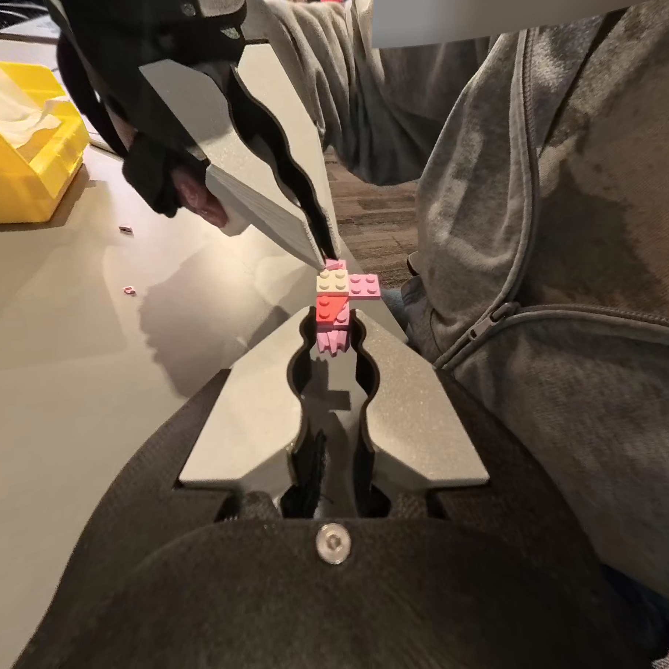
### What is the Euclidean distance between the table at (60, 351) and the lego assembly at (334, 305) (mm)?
Approximately 211 mm.

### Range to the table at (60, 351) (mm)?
I'd say 215 mm.

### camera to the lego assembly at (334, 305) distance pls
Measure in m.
0.143 m from the camera.

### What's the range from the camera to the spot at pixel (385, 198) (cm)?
It's 214.1 cm away.

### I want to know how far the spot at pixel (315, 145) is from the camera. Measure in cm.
Roughly 14.7 cm.

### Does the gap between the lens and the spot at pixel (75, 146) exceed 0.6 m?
No

